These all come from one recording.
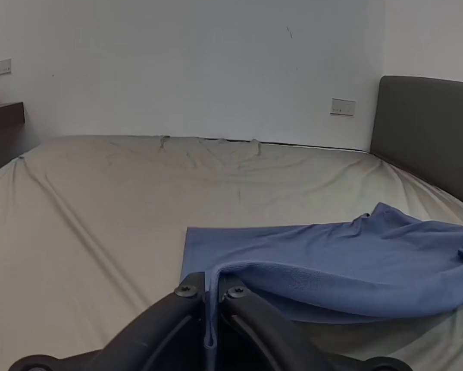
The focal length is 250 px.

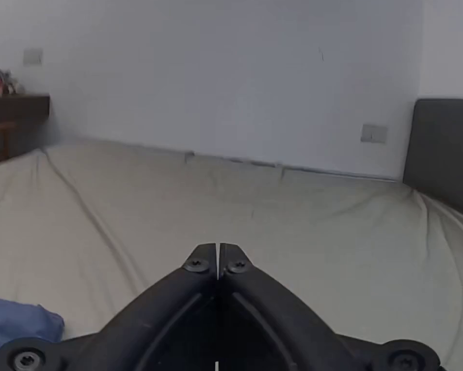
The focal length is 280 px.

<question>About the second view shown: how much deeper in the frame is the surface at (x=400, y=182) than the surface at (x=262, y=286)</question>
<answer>1.36m</answer>
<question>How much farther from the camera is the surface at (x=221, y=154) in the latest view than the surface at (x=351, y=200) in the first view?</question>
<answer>0.75m</answer>
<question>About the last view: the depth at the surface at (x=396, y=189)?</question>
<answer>1.29m</answer>
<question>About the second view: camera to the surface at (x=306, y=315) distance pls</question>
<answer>0.07m</answer>
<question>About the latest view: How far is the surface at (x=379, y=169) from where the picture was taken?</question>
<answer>1.51m</answer>
